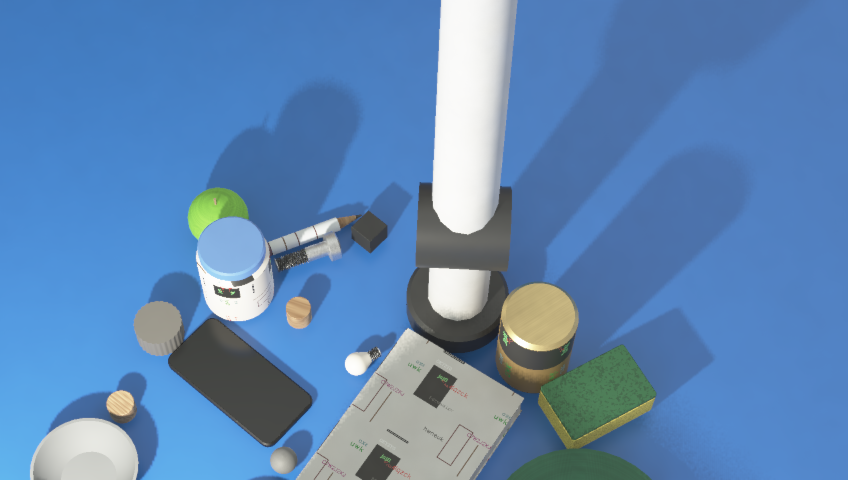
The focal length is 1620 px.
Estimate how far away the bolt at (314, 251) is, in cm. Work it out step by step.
True size ≈ 7.0 cm
Edges: (275, 265), (339, 243)
Size in the image = sqrt((339 - 275)^2 + (265 - 243)^2) = 68 px
Depth = focal length * true size / size in the image = 1620 * 7.0 / 68 = 166.8 cm
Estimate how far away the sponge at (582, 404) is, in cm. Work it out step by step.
True size ≈ 10.3 cm
Edges: (550, 422), (642, 373)
Size in the image = sqrt((642 - 550)^2 + (422 - 373)^2) = 104 px
Depth = focal length * true size / size in the image = 1620 * 10.3 / 104 = 160.4 cm
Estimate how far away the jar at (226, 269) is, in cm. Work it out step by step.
True size ≈ 7.0 cm
Edges: (199, 274), (270, 262)
Size in the image = sqrt((270 - 199)^2 + (274 - 262)^2) = 72 px
Depth = focal length * true size / size in the image = 1620 * 7.0 / 72 = 157.5 cm
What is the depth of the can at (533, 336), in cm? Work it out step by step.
True size ≈ 7.1 cm
Edges: (499, 331), (573, 343)
Size in the image = sqrt((573 - 499)^2 + (343 - 331)^2) = 75 px
Depth = focal length * true size / size in the image = 1620 * 7.1 / 75 = 153.4 cm
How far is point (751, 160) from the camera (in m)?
1.759
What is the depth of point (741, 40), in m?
1.836
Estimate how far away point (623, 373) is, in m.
1.593
